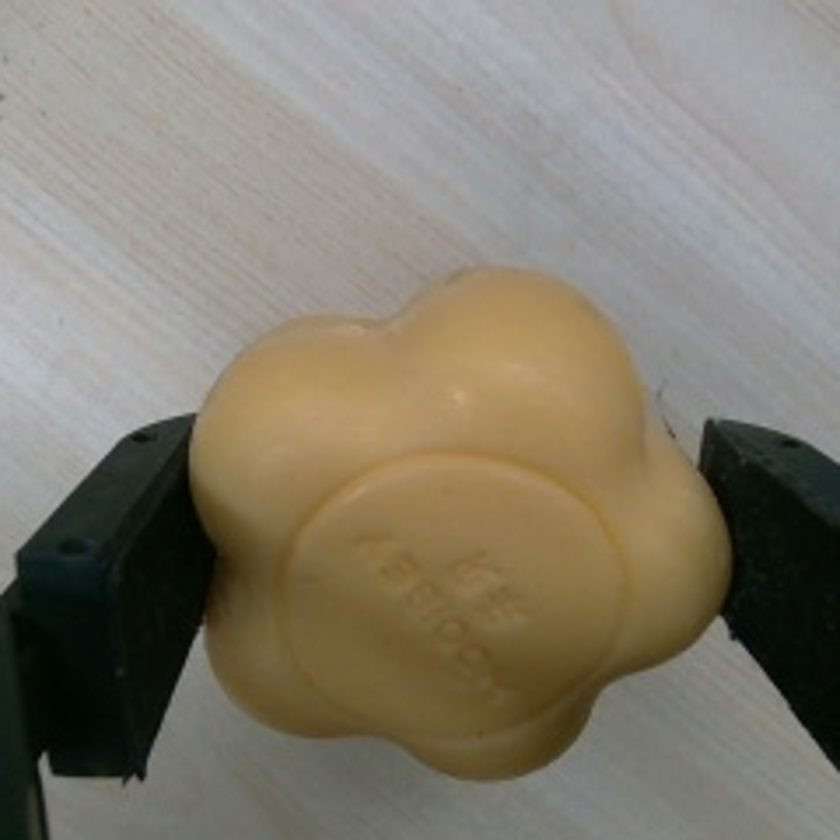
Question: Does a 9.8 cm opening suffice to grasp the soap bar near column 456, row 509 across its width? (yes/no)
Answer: Yes

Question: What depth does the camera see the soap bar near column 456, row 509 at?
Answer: 7.3 cm

